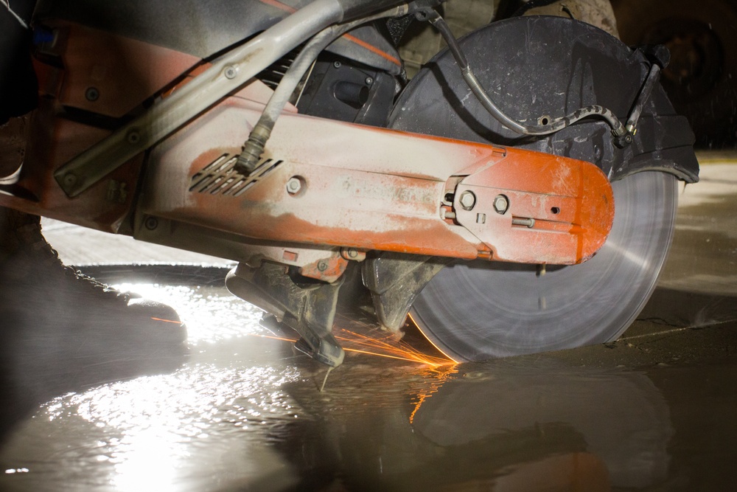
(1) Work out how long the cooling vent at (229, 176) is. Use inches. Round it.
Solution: about 4 inches
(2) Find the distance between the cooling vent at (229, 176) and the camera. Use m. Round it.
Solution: about 0.99 metres
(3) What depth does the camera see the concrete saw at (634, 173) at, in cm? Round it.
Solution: about 125 centimetres
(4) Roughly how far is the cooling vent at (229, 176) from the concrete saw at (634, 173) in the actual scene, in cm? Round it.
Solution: about 57 centimetres
